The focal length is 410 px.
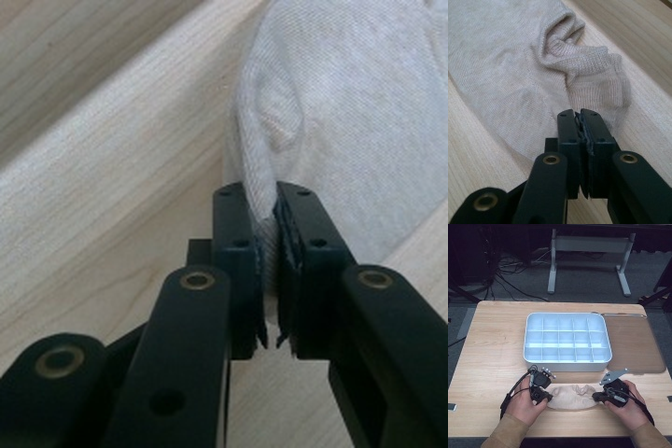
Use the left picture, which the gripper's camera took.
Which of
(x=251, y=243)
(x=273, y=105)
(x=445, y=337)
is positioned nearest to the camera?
(x=445, y=337)

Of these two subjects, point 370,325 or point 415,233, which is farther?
point 415,233

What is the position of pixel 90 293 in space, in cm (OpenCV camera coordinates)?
(-3.8, 2.0, 11.8)

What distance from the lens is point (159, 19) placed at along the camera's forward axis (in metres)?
0.12

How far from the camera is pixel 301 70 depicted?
0.377 feet

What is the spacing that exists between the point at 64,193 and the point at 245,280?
6.4 cm

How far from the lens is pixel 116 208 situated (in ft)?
0.39

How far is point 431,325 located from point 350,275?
0.02 meters

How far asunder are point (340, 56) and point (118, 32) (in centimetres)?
6.6

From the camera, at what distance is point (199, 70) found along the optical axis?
0.411ft

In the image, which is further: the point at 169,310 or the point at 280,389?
the point at 280,389

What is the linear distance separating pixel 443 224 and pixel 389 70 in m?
0.06

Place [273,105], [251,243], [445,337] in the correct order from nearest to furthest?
[445,337]
[251,243]
[273,105]

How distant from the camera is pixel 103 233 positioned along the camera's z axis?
11.9cm

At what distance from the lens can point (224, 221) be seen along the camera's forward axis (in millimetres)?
93

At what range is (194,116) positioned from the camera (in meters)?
0.12

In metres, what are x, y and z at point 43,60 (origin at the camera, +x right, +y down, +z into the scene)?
(-0.052, -0.047, 0.118)

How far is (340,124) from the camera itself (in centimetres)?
11.7

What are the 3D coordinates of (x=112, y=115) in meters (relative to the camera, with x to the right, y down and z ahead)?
(-0.033, -0.032, 0.121)

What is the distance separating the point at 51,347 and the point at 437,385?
2.17 inches

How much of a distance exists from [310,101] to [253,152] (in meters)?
0.03

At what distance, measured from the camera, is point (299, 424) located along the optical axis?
0.13 m

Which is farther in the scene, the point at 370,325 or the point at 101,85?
the point at 101,85
